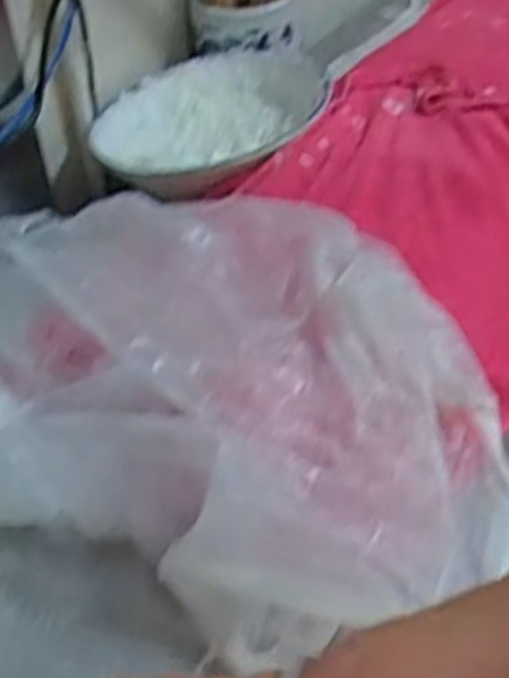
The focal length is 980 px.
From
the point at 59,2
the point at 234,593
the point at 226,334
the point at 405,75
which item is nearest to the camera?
the point at 234,593

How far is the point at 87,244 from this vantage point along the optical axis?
0.66m

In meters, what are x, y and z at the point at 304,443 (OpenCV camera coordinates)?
(0.028, 0.060, 0.569)

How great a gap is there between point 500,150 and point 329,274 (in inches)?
9.74

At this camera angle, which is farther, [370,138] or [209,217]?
[370,138]

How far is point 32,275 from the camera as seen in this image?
0.63 m

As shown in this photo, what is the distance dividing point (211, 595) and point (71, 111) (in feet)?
1.61

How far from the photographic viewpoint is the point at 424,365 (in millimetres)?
609

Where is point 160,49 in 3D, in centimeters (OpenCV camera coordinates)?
(-8.8, -27.2, 91.0)

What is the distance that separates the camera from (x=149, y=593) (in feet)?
1.93

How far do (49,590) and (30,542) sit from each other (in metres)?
0.03

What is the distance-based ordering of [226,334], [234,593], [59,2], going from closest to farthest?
[234,593] → [226,334] → [59,2]

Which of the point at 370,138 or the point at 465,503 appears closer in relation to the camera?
the point at 465,503

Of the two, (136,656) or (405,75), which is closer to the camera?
(136,656)

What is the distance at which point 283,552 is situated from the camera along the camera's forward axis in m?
0.52

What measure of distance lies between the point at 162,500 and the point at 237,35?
502 mm

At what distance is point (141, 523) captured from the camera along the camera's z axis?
1.924 ft

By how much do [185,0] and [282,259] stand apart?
1.320 ft

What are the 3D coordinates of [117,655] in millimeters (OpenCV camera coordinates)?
(-79, 182, 569)

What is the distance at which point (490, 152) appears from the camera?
30.24 inches

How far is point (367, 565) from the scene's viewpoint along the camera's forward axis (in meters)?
0.54

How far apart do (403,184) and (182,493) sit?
0.28 metres

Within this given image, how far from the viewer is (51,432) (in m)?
0.58
